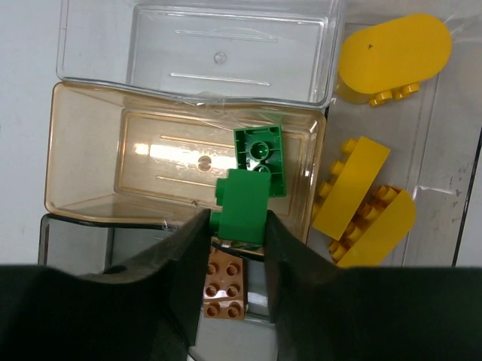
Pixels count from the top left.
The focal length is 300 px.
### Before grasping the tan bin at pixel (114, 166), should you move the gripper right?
no

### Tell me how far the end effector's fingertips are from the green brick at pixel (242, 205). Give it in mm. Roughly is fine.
24 mm

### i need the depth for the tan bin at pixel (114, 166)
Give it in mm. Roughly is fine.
235 mm

